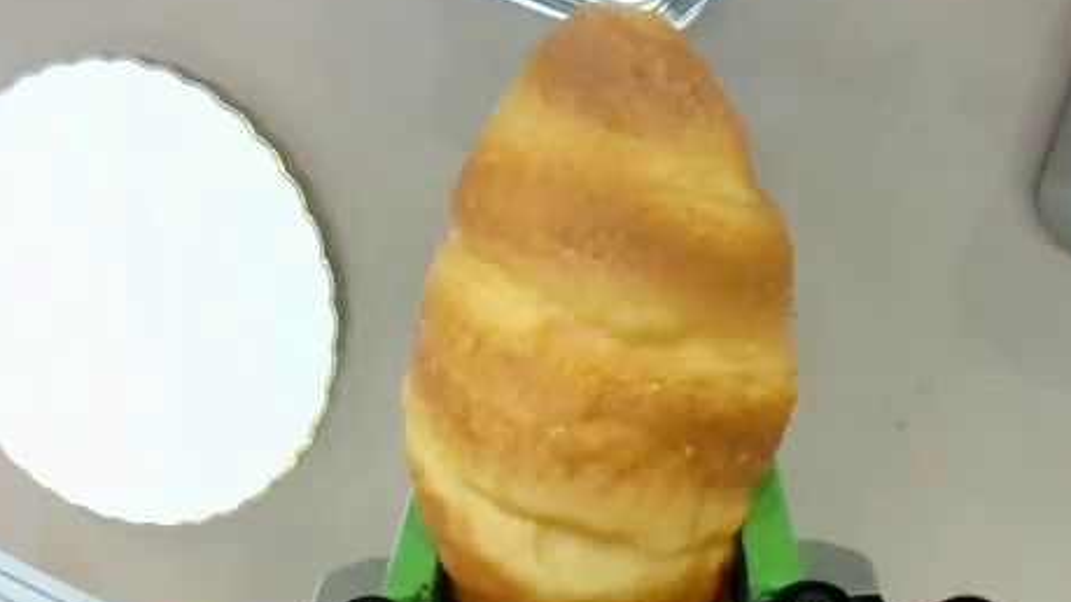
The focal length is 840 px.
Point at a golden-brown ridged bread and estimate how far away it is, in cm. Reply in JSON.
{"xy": [603, 383], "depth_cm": 10.3}
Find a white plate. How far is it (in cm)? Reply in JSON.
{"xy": [131, 290], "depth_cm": 34.5}
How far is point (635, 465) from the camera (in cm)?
10.6
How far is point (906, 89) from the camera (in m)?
0.335
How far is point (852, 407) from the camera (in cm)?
37.9
